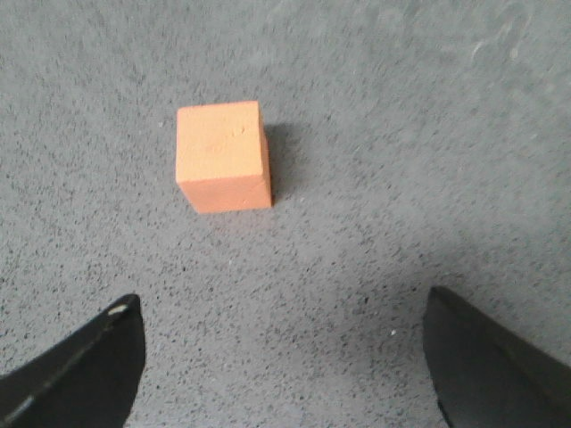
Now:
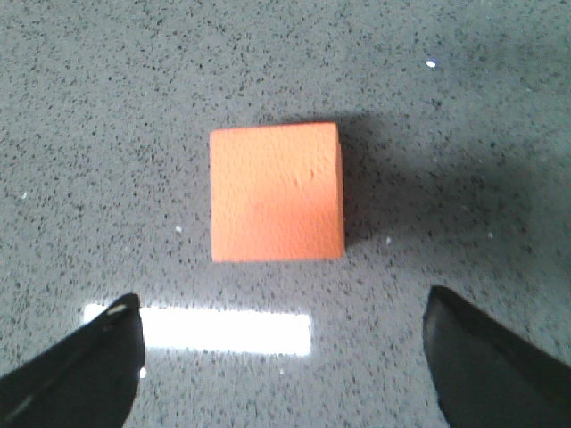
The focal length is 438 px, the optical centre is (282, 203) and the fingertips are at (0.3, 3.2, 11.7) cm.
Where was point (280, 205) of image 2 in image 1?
[222, 147]
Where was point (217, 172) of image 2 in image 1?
[181, 130]
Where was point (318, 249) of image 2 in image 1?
[247, 171]
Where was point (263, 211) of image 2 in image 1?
[211, 151]
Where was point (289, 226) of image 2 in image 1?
[228, 159]
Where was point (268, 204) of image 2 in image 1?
[215, 147]
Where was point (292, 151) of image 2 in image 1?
[230, 116]
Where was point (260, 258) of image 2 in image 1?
[209, 177]
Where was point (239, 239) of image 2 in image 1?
[195, 167]
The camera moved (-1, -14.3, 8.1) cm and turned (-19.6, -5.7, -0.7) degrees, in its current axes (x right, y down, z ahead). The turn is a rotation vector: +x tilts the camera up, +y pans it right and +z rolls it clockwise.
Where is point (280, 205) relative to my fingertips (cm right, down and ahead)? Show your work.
In image 1: (222, 147)
Lens distortion: small
Corrected for the turn = (222, 147) rotated by (19.6, 5.7, 0.7) degrees = (264, -18)
Parallax in y = -18 - 205 = -223 px
Pixels from centre = -18 - 203 = -221 px
Depth = (focal length * move down - pixels from centre * move ahead) / parallax = (438 * (-14.3) - (-221) * 8.1) / (-223) = (-6263.4 - (-1790.1)) / (-223) = -4473.3 / (-223) = 20.1 cm
Right of the camera = (x - centre x) * depth / focal length = (280 - 282) * 20.1 / 438 = -0.1 cm
Down from the camera = (y - centre y) * depth / focal length = (205 - 203) * 20.1 / 438 = 0.1 cm
Offset = (right, down, depth) - fingertips = (-0.1, 0.1, 20.1) - (0.3, 3.2, 11.7) = (-0.4, -3.1, 8.4) cm
Between the fingers? no
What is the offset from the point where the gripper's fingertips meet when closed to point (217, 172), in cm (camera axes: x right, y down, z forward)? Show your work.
In image 1: (181, 130)
Lens distortion: small
Corrected for the turn = (181, 130) rotated by (19.6, 5.7, 0.7) degrees = (219, -38)
Parallax in y = -38 - 172 = -210 px
Pixels from centre = -38 - 203 = -241 px
Depth = (focal length * move down - pixels from centre * move ahead) / parallax = (438 * (-14.3) - (-241) * 8.1) / (-210) = (-6263.4 - (-1952.1)) / (-210) = -4311.3 / (-210) = 20.5 cm
Right of the camera = (x - centre x) * depth / focal length = (217 - 282) * 20.5 / 438 = -3.0 cm
Down from the camera = (y - centre y) * depth / focal length = (172 - 203) * 20.5 / 438 = -1.5 cm
Offset = (right, down, depth) - fingertips = (-3.0, -1.5, 20.5) - (0.3, 3.2, 11.7) = (-3.3, -4.7, 8.8) cm
Between the fingers? no
